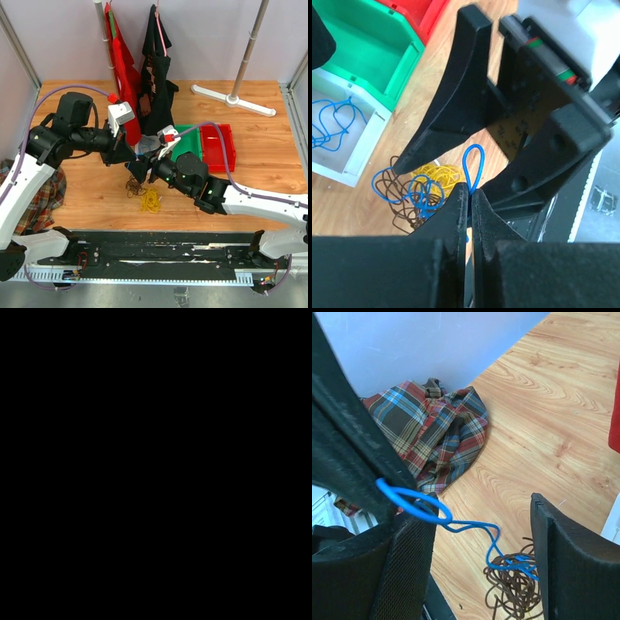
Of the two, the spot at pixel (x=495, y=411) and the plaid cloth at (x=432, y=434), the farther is the spot at pixel (x=495, y=411).
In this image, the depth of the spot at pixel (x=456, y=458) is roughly 20in.
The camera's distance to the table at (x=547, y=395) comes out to 20in.
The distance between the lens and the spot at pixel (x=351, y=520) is 23in.
